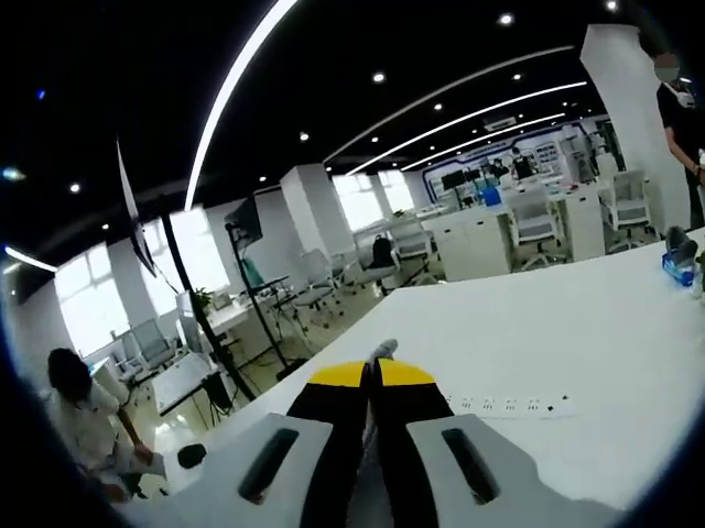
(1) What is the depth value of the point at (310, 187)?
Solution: 4.36 m
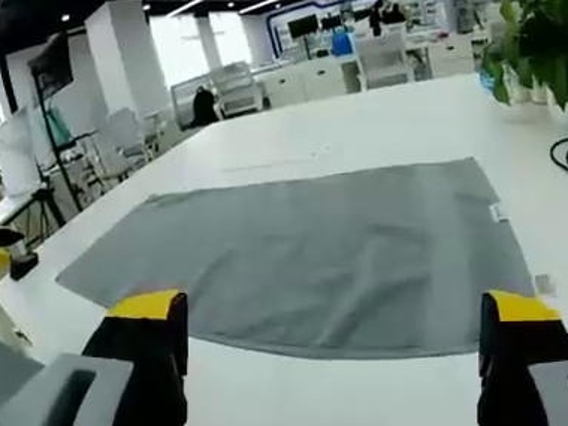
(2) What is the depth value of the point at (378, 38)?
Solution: 2.44 m
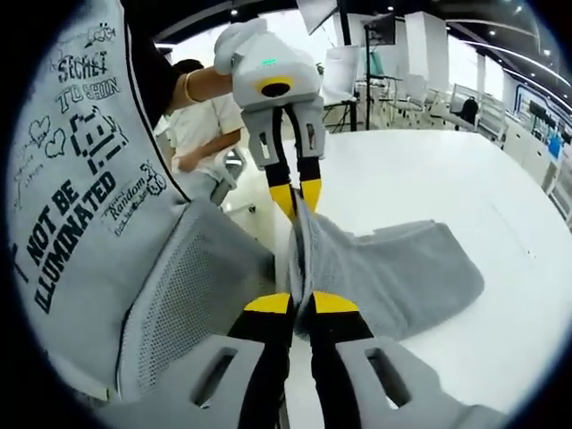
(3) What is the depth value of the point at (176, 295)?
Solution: 0.15 m
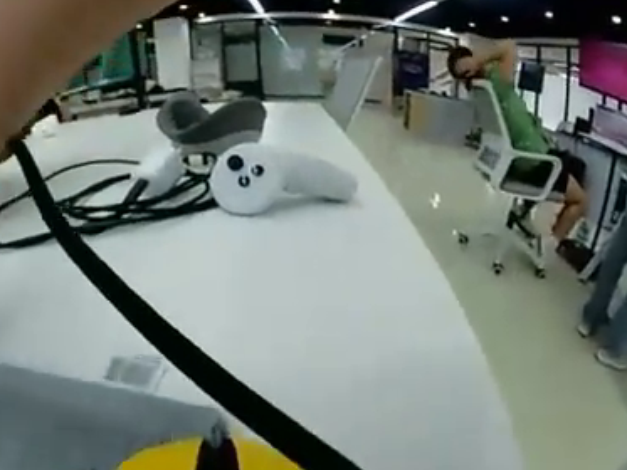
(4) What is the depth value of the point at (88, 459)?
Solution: 0.09 m
